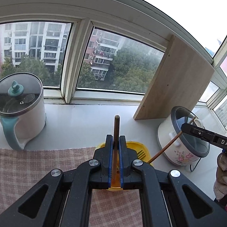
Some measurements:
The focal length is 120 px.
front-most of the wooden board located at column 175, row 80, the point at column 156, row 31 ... the point at column 156, row 31
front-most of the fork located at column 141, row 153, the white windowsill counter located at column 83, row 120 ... the fork
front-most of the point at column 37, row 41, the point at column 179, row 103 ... the point at column 37, row 41
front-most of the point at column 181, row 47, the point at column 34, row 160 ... the point at column 34, row 160
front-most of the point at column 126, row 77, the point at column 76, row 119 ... the point at column 76, row 119
